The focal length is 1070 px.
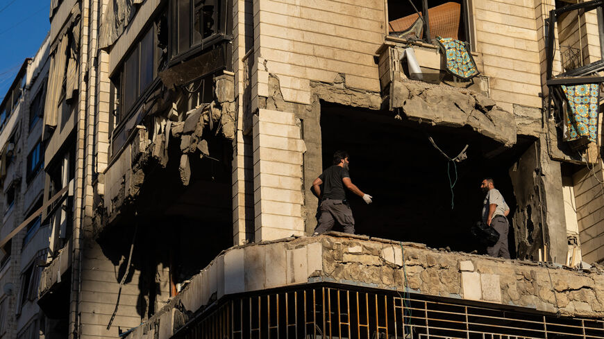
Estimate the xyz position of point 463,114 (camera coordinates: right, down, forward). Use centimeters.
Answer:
(340, -117, 2242)

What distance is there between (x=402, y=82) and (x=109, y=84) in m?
11.2

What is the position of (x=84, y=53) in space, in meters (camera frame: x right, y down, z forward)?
(-6.42, -3.42, 31.44)

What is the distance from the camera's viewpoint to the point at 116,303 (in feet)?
92.3

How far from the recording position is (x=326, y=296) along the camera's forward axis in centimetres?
1831

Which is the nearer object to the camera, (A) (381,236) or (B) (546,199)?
(B) (546,199)

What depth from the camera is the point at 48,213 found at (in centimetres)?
3347

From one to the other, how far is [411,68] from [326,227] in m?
4.46

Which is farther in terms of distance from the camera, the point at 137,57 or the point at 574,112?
the point at 137,57

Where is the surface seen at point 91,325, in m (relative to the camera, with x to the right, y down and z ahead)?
(-5.45, 4.04, 27.55)

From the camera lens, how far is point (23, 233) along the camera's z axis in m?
39.1

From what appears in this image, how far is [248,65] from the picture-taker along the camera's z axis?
2200 centimetres

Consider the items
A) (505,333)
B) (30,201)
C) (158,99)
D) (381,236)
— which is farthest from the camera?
(30,201)

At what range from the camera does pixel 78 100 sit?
31.2 m

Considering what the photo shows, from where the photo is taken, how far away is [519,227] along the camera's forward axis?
2334 cm

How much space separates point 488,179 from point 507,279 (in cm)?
273

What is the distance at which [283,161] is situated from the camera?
2078 cm

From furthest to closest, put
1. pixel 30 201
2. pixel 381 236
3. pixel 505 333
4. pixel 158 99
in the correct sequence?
pixel 30 201 → pixel 381 236 → pixel 158 99 → pixel 505 333

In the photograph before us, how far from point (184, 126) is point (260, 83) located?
257 centimetres

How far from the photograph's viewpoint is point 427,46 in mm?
22797

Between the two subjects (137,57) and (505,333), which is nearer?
(505,333)

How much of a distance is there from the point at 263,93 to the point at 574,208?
299 inches

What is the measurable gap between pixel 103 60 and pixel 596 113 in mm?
14269
